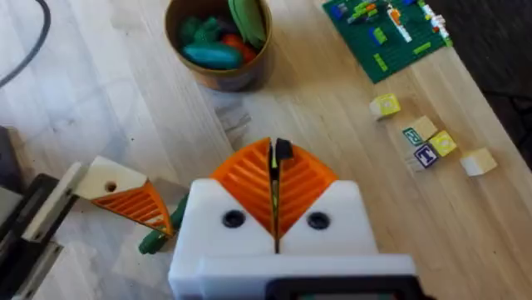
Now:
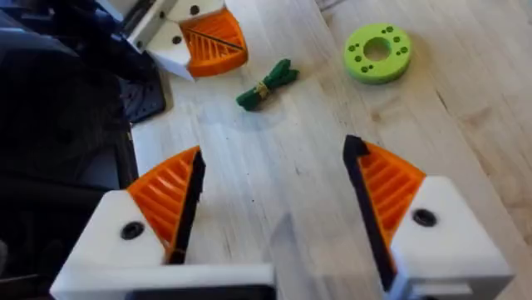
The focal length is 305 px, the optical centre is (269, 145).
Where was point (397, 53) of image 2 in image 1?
hidden
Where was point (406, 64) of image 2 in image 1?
hidden
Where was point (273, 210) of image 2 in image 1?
out of view
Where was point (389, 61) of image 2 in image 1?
hidden
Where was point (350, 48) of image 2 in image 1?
hidden
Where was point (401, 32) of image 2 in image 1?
hidden
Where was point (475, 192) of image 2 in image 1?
out of view
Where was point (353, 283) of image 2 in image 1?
out of view
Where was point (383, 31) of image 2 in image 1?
hidden
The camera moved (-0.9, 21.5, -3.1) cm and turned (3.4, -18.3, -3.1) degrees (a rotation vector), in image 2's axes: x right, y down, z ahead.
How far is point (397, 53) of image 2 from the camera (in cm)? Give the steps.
Same point in image 1: hidden, so can't triangulate
Estimated depth ~ 43.6 cm
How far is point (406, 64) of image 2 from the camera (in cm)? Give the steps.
Same point in image 1: hidden, so can't triangulate
Estimated depth ~ 42.9 cm
